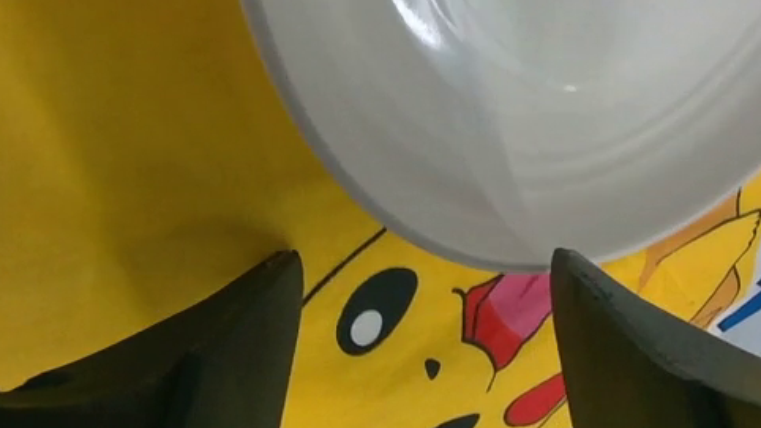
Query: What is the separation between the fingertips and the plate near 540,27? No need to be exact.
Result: approx 0.06 m
